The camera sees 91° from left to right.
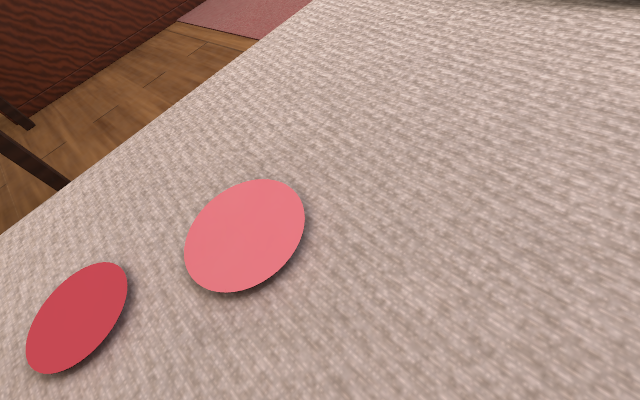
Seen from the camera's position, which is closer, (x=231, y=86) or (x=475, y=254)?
(x=475, y=254)

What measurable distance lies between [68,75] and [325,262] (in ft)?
6.718

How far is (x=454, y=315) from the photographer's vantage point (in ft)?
0.509

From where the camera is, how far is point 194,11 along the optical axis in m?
1.861

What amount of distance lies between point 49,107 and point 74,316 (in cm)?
191.5

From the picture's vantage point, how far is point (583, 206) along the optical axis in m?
0.170

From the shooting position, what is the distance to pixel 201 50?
150.8 cm

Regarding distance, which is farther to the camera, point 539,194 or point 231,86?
point 231,86

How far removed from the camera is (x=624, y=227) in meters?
0.158

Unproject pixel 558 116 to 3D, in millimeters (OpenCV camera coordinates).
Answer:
(159, -56, 209)

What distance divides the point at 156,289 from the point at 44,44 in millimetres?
1946

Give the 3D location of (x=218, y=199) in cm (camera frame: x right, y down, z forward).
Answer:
(-7.8, 0.0, 24.0)

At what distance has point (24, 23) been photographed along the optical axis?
1429 millimetres

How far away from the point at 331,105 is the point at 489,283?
7.59 inches

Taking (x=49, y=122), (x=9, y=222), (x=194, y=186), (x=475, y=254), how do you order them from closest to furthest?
1. (x=475, y=254)
2. (x=194, y=186)
3. (x=9, y=222)
4. (x=49, y=122)

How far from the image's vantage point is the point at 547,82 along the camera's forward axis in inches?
9.05

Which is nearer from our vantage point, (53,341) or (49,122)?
(53,341)

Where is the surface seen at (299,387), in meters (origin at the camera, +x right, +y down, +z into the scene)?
(-0.010, 0.092, 0.154)

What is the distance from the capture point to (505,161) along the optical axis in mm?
200

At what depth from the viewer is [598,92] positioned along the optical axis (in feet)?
0.697

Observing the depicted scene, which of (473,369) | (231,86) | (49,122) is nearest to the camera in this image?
(473,369)

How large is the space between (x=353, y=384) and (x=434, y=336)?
0.045 m

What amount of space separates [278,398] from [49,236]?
260 mm
